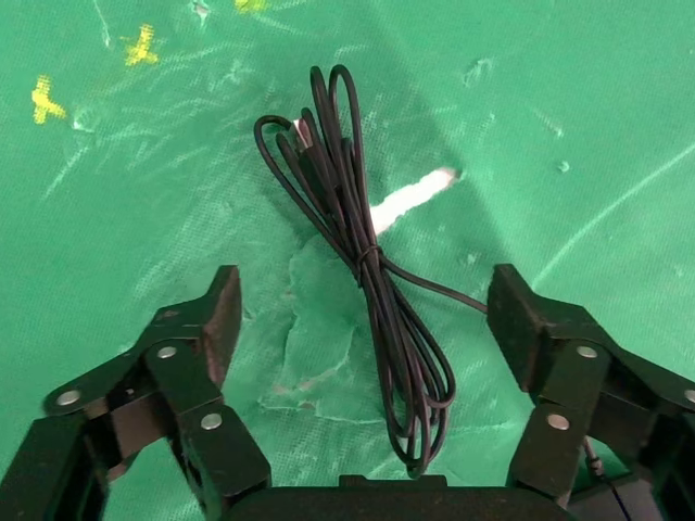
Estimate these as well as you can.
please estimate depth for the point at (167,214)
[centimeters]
roughly 15.9 centimeters
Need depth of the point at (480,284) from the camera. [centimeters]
roughly 16.7 centimeters
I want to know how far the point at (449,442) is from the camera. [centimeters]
roughly 16.1 centimeters
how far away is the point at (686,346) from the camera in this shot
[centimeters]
roughly 17.2 centimeters
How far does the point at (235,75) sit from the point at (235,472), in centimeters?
roughly 13.6 centimeters
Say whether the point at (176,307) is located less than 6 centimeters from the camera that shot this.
no
